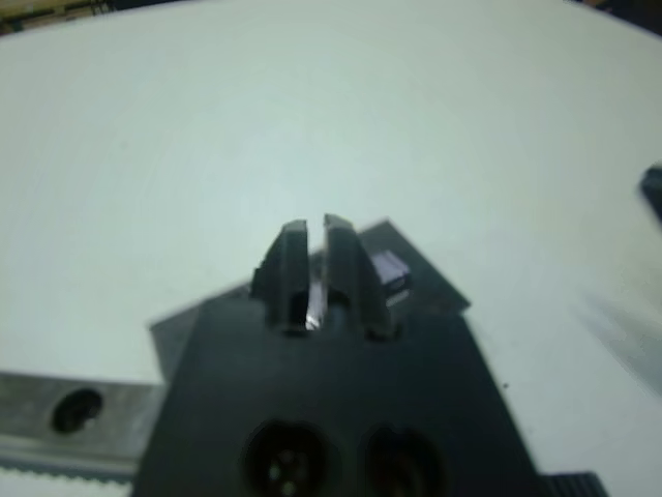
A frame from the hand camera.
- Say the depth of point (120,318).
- 14.2 cm.
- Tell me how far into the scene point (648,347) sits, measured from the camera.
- 13.7 cm.
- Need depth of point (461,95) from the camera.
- 28.3 cm.
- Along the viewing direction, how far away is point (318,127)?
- 24.5 cm.
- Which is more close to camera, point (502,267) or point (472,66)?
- Point (502,267).
